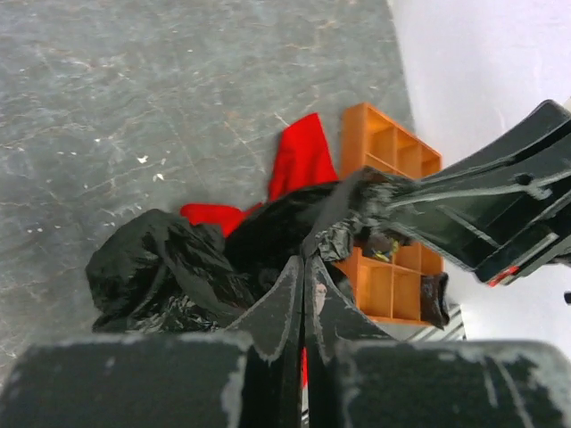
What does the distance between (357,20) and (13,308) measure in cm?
69.4

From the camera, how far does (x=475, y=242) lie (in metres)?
0.23

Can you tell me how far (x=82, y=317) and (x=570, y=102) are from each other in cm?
41.7

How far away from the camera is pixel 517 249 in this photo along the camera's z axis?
215 millimetres

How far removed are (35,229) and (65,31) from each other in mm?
194

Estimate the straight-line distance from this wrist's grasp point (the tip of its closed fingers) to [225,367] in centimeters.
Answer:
11.7

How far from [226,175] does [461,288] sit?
615 millimetres

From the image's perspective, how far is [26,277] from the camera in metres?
0.34

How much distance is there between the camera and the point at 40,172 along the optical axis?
1.166ft

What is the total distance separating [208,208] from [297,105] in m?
0.24

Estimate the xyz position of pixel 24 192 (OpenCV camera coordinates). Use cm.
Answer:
(-22.5, -1.9, 34.5)

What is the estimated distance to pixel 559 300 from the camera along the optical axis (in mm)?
686

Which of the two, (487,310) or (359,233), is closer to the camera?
(359,233)

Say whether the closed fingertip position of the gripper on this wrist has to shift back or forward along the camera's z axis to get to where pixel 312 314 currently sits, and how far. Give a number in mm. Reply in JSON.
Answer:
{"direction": "back", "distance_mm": 61}

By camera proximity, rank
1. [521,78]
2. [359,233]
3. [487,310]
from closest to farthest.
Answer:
[359,233] → [521,78] → [487,310]

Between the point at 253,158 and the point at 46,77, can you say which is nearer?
the point at 46,77

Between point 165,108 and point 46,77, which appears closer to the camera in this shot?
point 46,77

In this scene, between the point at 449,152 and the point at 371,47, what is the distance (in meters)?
0.27

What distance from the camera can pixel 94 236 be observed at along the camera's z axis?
1.238 feet

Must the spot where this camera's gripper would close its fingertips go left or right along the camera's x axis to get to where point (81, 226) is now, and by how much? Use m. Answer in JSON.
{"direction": "left", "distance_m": 0.197}

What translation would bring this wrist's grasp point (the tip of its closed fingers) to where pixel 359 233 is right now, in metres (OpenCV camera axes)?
(0.029, -0.010, 0.040)

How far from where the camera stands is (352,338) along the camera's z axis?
0.07 metres

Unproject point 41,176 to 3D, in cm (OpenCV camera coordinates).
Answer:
(-21.7, -3.3, 35.5)

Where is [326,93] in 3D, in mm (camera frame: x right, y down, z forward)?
(69, -199, 633)

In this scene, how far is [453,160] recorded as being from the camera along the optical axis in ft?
2.62

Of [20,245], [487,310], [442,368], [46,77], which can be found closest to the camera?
[442,368]

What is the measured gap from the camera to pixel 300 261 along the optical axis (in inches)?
5.24
